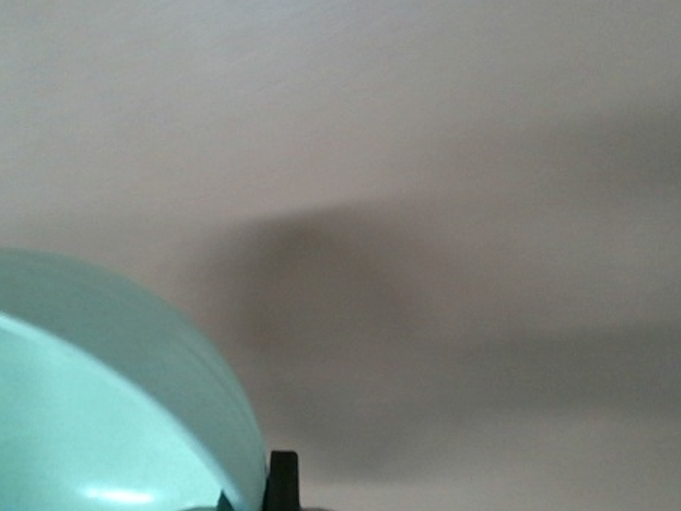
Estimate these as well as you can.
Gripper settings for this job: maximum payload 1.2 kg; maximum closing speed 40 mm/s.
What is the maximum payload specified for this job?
The maximum payload specified is 1.2 kg.
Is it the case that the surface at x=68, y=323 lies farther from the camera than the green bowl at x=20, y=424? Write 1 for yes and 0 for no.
0
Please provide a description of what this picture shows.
The picture shows a close view of part of a glossy pale green, bowl-like object beside a small black part, against a plain greyish surface with soft shadows.
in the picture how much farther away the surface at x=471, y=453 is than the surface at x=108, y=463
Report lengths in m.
0.081
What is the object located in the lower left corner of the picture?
It is a glossy, pale green object that appears to be a bowl.
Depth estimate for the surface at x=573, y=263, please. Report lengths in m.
0.220
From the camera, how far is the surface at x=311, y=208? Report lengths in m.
0.238
